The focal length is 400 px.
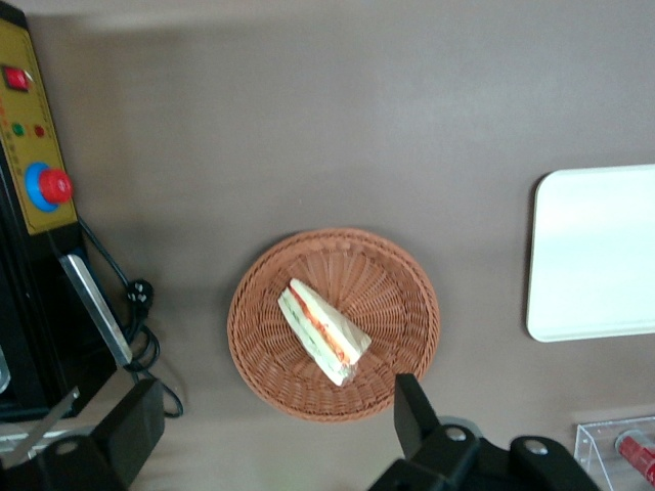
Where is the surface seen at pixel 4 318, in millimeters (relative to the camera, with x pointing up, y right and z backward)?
(-74, -354, -430)

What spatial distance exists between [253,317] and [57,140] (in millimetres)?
347

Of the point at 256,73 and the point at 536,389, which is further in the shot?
the point at 536,389

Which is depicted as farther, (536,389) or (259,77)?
(536,389)

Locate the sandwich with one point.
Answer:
(321, 329)

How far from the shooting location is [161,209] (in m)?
0.546

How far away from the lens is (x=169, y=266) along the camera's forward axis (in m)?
0.568

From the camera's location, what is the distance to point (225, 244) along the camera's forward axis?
1.853ft

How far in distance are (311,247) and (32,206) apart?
0.326 metres

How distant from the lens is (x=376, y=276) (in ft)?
1.877

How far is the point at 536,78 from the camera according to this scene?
1.743ft

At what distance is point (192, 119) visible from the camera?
520mm

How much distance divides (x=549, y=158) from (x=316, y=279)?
0.372 meters

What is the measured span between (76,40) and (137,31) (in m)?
0.076

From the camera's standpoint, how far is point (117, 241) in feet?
1.818

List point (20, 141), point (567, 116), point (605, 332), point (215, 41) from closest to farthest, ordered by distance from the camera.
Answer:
point (20, 141) → point (215, 41) → point (567, 116) → point (605, 332)

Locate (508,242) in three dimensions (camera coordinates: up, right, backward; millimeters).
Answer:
(12, 264, -588)

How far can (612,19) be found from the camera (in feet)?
1.701

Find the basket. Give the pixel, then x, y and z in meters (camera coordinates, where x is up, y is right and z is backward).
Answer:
(394, 297), at (-0.068, 0.094, -0.582)
